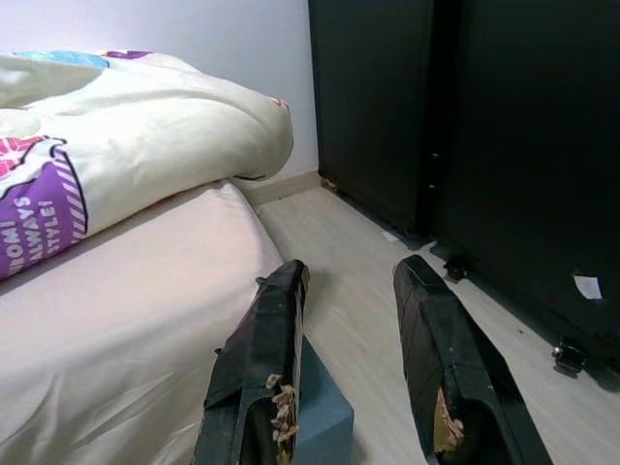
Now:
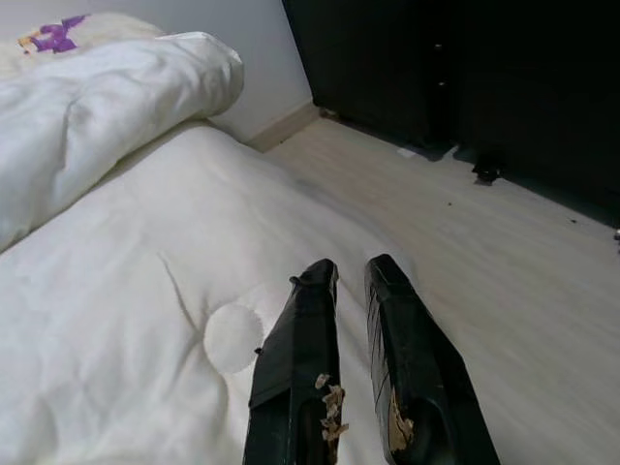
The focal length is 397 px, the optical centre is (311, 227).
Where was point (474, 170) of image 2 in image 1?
[445, 266]
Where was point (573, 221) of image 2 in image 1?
[521, 331]
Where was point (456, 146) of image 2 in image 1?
[434, 242]
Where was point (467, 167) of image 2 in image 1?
[439, 262]
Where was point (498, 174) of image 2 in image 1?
[465, 275]
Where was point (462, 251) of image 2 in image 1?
hidden
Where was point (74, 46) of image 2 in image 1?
hidden
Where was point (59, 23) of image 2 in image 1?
[124, 52]
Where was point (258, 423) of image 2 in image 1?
on the gripper
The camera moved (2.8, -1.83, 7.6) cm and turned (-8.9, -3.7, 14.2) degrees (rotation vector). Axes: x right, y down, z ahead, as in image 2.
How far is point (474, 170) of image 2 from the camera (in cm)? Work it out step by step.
Same point in image 1: (445, 266)
Lens distortion: small
Corrected for the turn = (445, 266) rotated by (8.9, 3.7, -14.2) degrees = (473, 167)
Disparity in y = 167 − 170 = -3 px, too small to triangulate
Estimated depth ≈ 85.5 cm
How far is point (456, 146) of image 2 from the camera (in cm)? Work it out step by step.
Same point in image 1: (434, 242)
Lens distortion: small
Corrected for the turn = (434, 242) rotated by (8.9, 3.7, -14.2) degrees = (456, 145)
Disparity in y = 145 − 146 = -1 px, too small to triangulate
Estimated depth ≈ 92.3 cm
